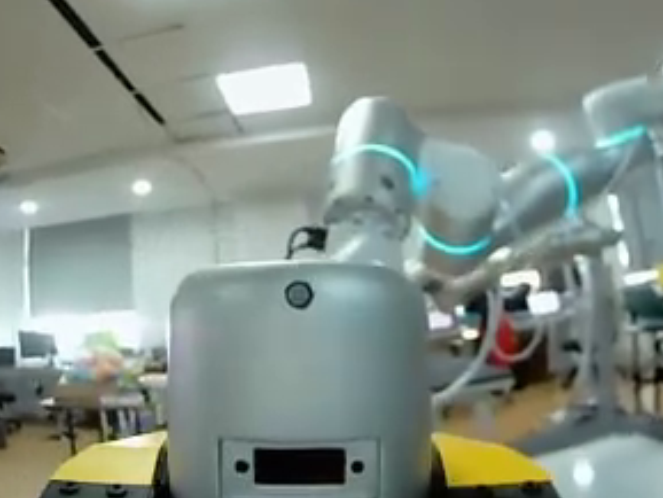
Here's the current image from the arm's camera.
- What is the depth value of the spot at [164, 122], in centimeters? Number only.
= 354.2
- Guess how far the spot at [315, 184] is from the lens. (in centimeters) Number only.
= 531.5
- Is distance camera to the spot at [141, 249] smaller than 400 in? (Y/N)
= Y
